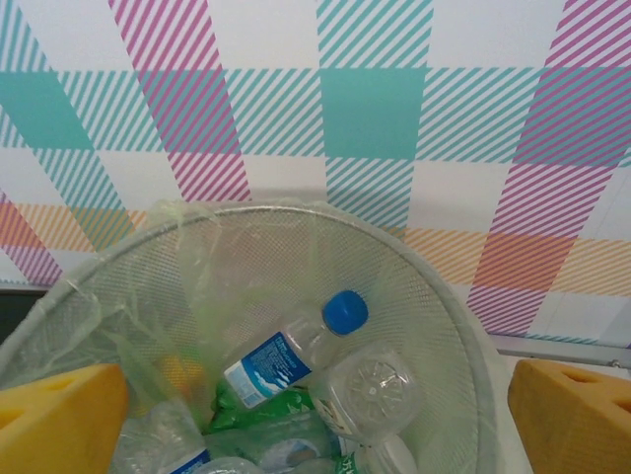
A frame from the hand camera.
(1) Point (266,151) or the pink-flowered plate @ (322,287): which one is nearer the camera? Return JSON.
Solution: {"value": null}
